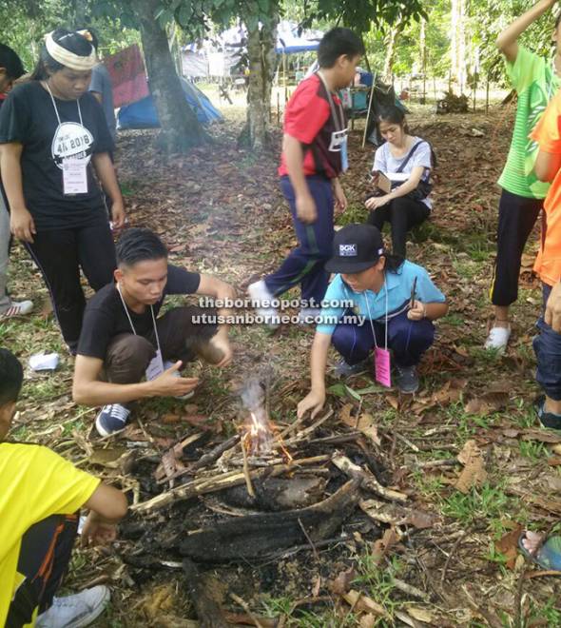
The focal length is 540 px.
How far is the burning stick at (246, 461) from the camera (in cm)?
271.7
